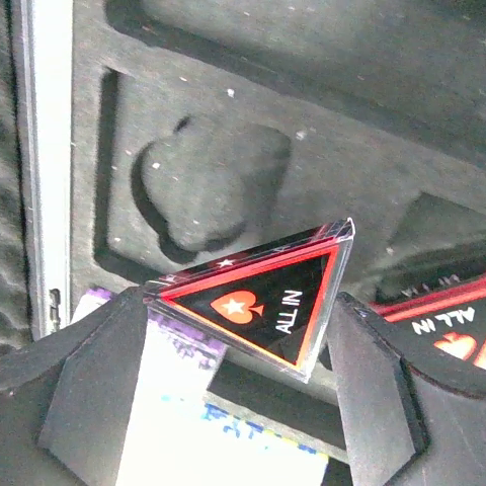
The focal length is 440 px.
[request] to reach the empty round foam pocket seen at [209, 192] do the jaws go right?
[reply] No.
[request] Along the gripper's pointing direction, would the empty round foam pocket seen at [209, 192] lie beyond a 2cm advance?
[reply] Yes.
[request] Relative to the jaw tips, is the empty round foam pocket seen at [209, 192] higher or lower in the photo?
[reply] Higher.
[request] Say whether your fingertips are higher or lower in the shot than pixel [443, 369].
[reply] Higher.
